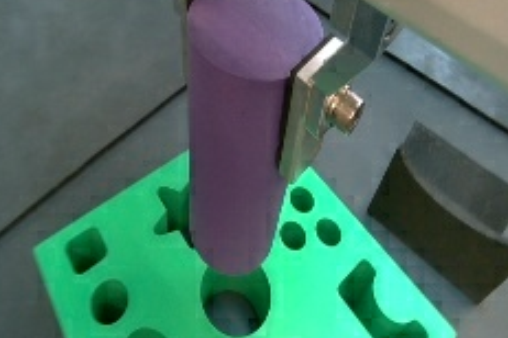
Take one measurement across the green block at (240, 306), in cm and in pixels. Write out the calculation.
Physical span ≈ 28.3 cm
Opposite edges: (53, 306), (432, 306)
Apparent span = 432 - 53 = 379 px
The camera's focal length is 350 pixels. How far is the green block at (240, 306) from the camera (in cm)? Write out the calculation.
Distance from the camera = focal length · physical span / apparent span = 350 · 28.3 / 379 = 26.1 cm
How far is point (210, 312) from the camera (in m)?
0.297
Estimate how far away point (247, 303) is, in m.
0.304
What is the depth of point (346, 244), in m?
0.288
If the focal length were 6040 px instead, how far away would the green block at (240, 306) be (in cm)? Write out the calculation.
Distance from the camera = focal length · physical span / apparent span = 6040 · 28.3 / 379 = 451.0 cm
